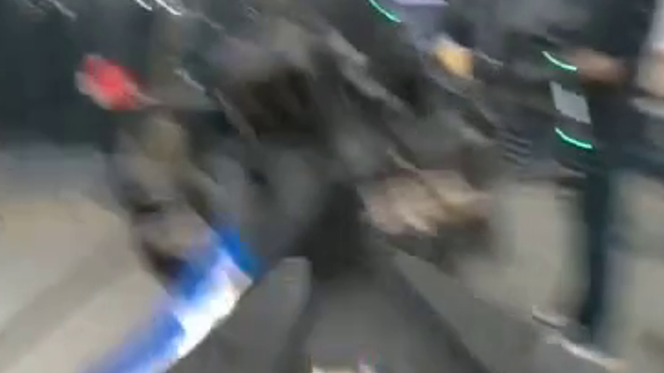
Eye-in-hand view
- From the camera's point of view, is the spot at pixel (344, 123) or the spot at pixel (591, 278) farther away?
- The spot at pixel (591, 278).
- Range to the spot at pixel (300, 85)?
- About 27.3 centimeters.
- the depth at the spot at pixel (28, 262)?
- About 332.5 centimeters.
- Any idea how far the spot at pixel (591, 278) is from the spot at pixel (300, 85)?
- About 222.8 centimeters.
- is the camera less than 680 centimeters away from the spot at pixel (11, 315)
Yes or no?
- Yes.
- Identify whichever of the spot at pixel (425, 309) and the spot at pixel (491, 152) lies farther from the camera.
- The spot at pixel (491, 152).
- Give the 3D distance separating the spot at pixel (425, 309) and the spot at pixel (344, 123).
- About 20.0 centimeters.
